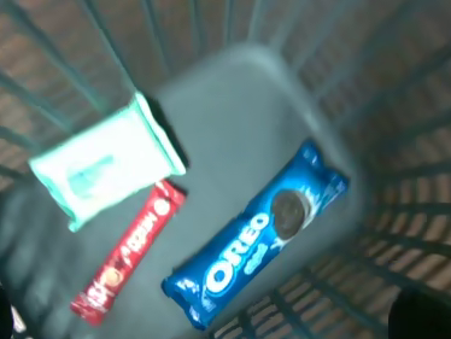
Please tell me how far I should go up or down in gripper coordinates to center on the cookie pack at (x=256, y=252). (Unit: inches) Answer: 6.2 in down.
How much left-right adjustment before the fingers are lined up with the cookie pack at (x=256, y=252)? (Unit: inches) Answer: 2.1 in to the right.
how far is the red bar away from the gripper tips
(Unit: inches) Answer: Roughly 11.9 in.
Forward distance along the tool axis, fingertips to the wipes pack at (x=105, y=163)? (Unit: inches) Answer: Roughly 10.6 in.
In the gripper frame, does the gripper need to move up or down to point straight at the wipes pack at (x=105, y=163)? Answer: Down.
